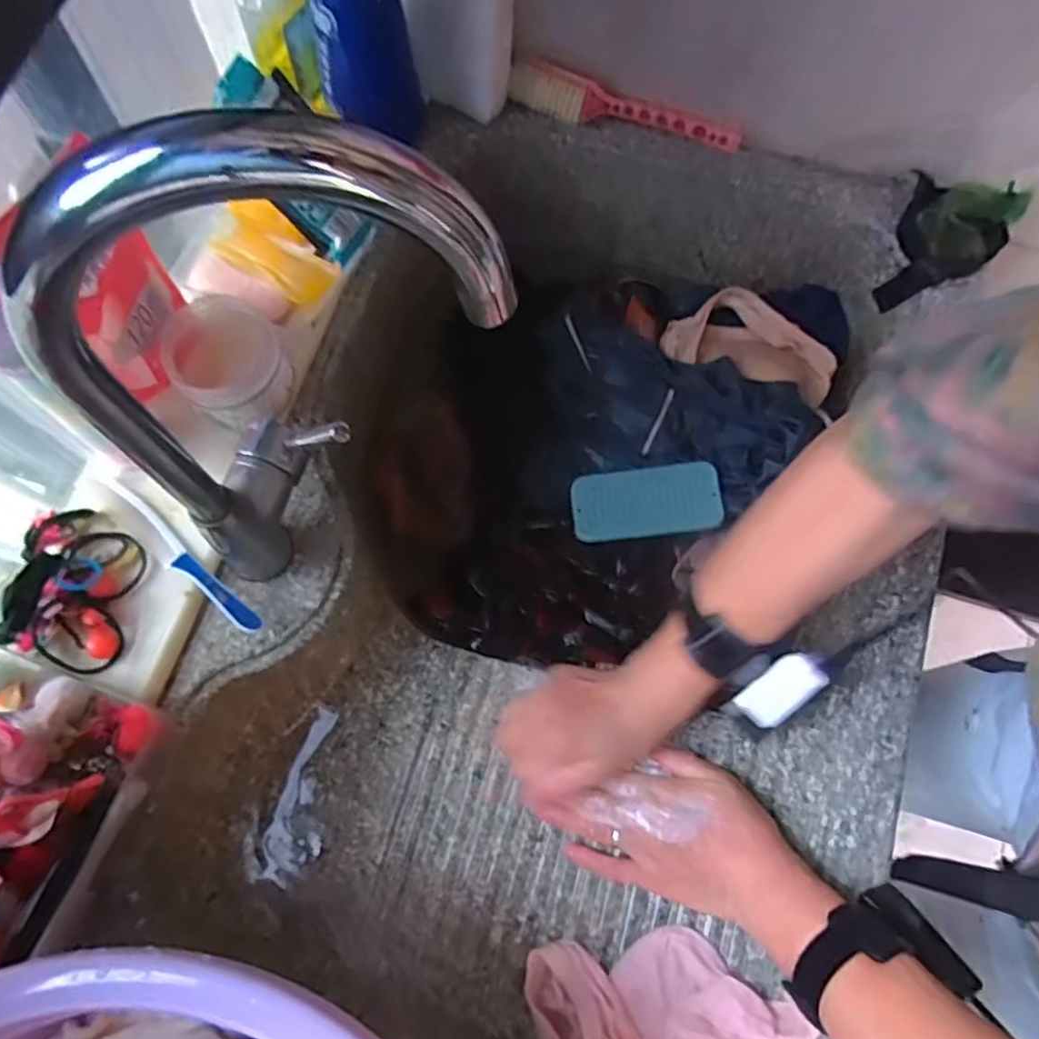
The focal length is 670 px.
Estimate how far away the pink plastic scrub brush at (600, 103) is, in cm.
61.1
